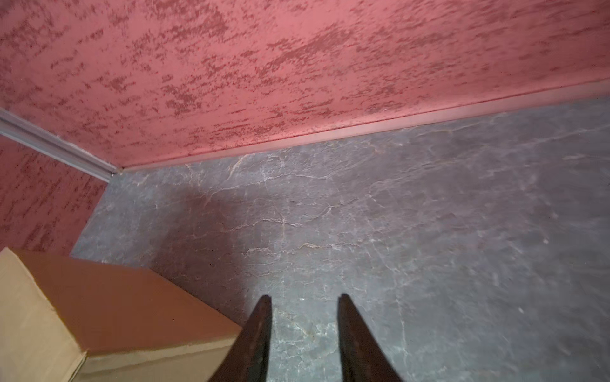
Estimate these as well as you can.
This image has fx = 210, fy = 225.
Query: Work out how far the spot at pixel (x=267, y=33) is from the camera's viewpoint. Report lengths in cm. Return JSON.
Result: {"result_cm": 24.0}
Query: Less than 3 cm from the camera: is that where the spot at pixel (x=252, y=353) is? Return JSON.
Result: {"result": false}
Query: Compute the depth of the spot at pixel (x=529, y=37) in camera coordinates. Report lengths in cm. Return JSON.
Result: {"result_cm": 21.4}
